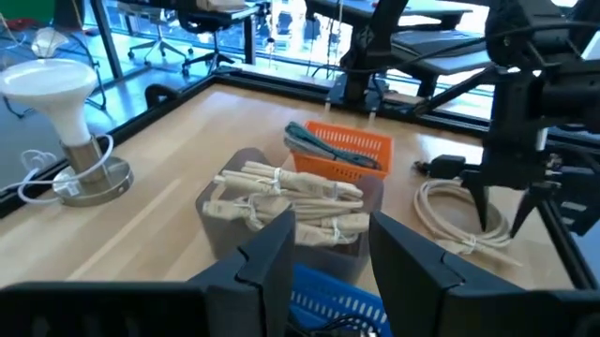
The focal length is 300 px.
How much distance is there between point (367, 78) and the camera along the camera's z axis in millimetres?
685

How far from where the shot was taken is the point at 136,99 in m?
2.544

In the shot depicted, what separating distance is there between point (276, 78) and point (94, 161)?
50.2cm

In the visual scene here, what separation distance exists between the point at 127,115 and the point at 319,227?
2489mm

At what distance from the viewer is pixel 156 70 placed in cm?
306.1

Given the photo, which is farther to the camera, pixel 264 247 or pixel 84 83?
pixel 84 83

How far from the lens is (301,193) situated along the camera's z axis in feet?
0.959

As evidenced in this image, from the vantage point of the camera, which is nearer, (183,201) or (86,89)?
(86,89)

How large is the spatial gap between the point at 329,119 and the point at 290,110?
3.70 inches

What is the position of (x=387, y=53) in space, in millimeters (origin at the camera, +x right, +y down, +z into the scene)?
(178, -248, 634)

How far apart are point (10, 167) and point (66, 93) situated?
2006 mm

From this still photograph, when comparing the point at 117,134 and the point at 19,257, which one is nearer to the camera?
the point at 19,257

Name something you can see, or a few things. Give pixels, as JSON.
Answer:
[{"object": "cable", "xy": [448, 217]}]

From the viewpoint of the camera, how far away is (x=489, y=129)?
386mm

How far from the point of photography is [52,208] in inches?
15.98

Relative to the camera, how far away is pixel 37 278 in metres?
0.327

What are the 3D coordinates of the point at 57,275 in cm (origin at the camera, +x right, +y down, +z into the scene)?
(-27.1, 11.5, 33.2)

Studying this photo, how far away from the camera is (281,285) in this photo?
7.8 centimetres
